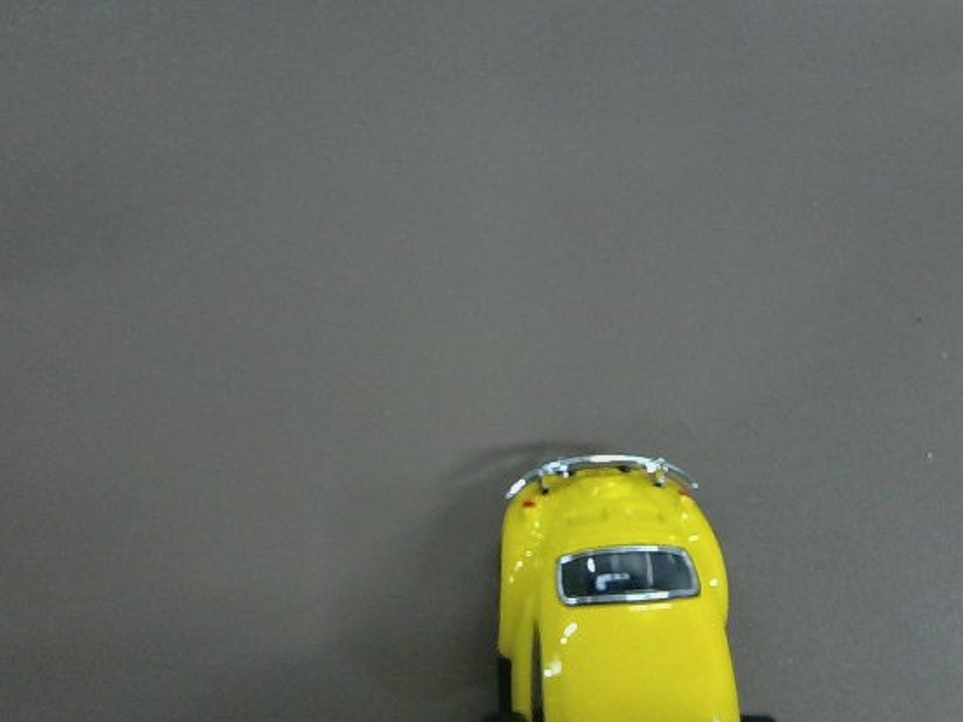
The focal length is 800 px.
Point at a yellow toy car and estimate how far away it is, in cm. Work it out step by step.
Pixel: (614, 586)
Edges: (501, 597), (728, 597)
Size in the image = 728 - 501 = 227 px
True size ≈ 4.2 cm
Distance = focal length × true size / size in the image = 800 × 4.2 / 227 = 14.8 cm
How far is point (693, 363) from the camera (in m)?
0.200
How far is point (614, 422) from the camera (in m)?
0.194
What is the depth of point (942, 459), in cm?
20.1
